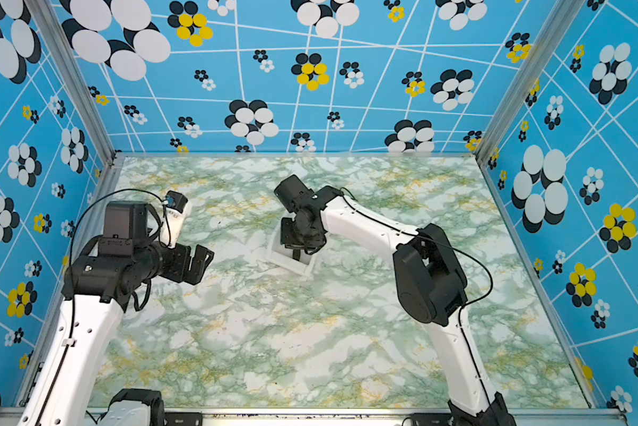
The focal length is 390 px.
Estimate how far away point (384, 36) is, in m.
0.97
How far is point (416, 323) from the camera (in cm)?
89.1
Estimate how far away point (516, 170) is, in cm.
109.3
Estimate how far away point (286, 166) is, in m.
1.20
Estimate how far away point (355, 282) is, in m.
0.96
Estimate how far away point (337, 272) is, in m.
0.97
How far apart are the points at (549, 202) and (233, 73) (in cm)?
87.3
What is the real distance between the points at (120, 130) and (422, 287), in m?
0.98
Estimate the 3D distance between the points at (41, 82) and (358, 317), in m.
0.93
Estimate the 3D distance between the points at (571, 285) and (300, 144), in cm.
77.9
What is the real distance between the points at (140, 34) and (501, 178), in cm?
108.8
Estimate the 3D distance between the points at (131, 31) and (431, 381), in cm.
104.9
